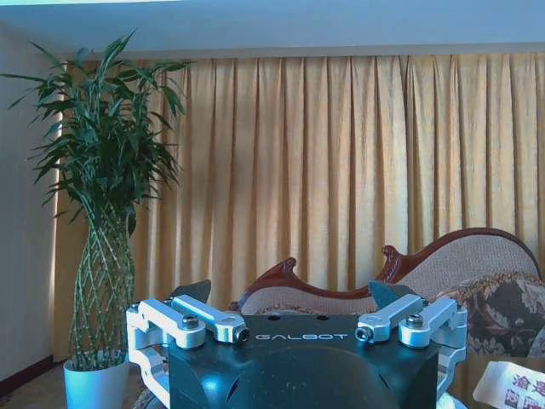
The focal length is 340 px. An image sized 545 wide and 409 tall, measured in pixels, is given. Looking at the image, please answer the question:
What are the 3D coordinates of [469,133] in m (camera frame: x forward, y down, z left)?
(2.441, -0.556, -1.436)

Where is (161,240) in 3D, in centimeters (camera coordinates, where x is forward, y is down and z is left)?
(250.8, 23.7, 84.2)

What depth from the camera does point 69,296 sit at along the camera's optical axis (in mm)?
2486

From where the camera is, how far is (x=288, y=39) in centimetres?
217.1

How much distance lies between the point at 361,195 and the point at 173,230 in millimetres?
1415

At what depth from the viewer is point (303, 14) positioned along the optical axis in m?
1.88

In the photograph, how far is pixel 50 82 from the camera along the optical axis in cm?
189.0

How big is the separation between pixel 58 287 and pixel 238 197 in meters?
1.52

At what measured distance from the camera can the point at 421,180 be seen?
7.968 ft

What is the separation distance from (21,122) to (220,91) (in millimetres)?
1360

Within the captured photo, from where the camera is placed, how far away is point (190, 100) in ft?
8.39

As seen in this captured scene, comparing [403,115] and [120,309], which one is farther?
[403,115]

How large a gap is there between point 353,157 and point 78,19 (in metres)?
1.95

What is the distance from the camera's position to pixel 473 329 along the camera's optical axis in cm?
152.3

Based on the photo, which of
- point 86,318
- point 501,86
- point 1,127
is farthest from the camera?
point 501,86

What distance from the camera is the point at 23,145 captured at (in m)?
2.24

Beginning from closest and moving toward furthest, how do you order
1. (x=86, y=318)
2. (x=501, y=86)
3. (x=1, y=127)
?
(x=86, y=318)
(x=1, y=127)
(x=501, y=86)

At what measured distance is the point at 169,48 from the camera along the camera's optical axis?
2308mm

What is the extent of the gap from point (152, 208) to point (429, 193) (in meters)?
2.04

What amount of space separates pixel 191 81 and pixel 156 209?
1.01 metres

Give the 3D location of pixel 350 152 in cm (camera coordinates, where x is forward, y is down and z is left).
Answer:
(246.0, -41.9, -56.2)

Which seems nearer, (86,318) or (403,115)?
(86,318)
